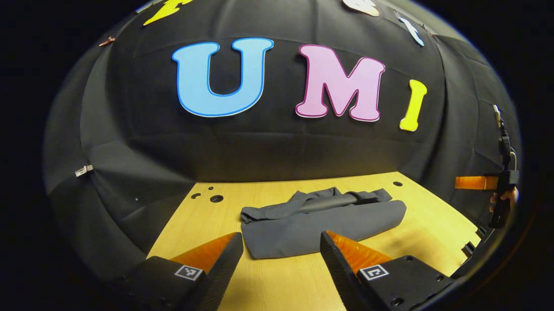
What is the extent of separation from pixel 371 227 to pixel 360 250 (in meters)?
0.354

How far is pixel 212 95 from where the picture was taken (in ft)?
1.501

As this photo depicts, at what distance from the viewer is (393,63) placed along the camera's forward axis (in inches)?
17.78

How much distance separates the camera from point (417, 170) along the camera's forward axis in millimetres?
688

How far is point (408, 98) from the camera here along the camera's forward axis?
1.714 feet

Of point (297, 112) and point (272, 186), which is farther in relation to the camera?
point (272, 186)

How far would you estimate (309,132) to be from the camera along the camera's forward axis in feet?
1.873

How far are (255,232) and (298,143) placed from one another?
37.8 centimetres

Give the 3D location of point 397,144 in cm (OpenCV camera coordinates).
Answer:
(59.6, -7.2, 63.4)

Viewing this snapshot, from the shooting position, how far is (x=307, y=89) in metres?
0.490

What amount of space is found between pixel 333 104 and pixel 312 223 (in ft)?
1.472

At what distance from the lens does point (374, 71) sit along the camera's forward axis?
18.52 inches

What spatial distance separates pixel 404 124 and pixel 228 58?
796 mm

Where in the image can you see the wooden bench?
[282, 290]

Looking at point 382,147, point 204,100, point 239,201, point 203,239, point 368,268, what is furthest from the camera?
point 382,147

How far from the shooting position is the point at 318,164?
2.142 ft

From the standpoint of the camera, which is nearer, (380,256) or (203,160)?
(380,256)

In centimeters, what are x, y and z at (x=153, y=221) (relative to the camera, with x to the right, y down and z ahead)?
(-56.8, 32.9, 50.8)
